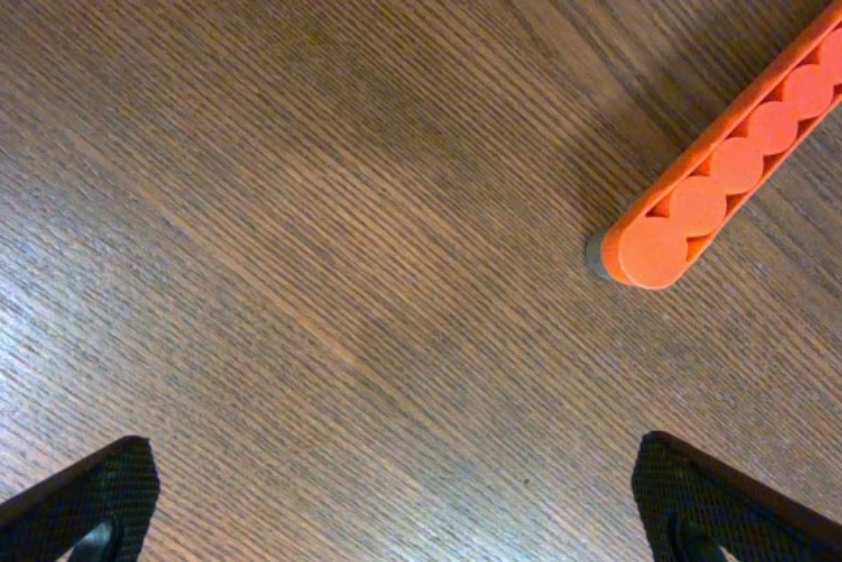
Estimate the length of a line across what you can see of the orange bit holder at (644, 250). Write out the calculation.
Physical size ≈ 1.9 cm
Edges: (724, 113), (777, 168)
Size in pixels = √((777 - 724)² + (168 - 113)²) = 76 px
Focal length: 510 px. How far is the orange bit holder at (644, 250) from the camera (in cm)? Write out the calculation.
Depth = focal length × physical size / size in pixels = 510 × 1.9 / 76 = 12.8 cm
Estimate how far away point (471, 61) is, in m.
0.140
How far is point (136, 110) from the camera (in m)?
0.135
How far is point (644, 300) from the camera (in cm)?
15.0
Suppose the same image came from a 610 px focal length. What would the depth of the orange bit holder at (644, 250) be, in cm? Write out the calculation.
Depth = focal length × physical size / size in pixels = 610 × 1.9 / 76 = 15.2 cm
